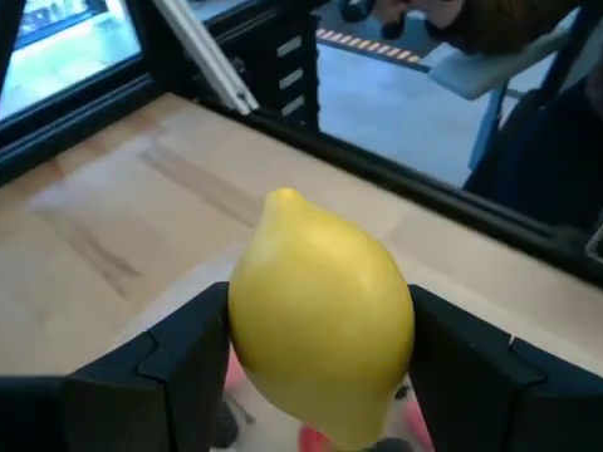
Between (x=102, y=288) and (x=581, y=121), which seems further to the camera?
(x=581, y=121)

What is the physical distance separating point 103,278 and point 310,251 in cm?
23.6

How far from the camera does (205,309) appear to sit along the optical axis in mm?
84

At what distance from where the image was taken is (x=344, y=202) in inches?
12.34

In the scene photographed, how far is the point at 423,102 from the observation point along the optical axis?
1.808 m

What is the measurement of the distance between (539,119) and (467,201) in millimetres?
555

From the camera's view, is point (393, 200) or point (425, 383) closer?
point (425, 383)

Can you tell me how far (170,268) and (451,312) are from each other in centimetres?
22.7

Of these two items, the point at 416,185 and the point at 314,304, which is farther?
the point at 416,185

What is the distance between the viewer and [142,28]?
0.394 m

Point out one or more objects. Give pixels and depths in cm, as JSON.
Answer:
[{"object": "yellow lemon", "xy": [322, 329], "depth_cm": 8.1}]

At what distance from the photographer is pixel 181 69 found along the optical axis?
0.439 m

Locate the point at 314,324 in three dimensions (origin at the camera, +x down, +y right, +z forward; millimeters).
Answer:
(20, 3, 81)

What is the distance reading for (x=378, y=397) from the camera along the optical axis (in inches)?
3.40

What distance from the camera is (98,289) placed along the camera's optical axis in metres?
0.268

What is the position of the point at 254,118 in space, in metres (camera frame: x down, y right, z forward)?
(-0.104, -0.046, 0.392)

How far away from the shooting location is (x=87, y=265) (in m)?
0.282

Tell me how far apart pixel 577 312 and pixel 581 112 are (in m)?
0.591
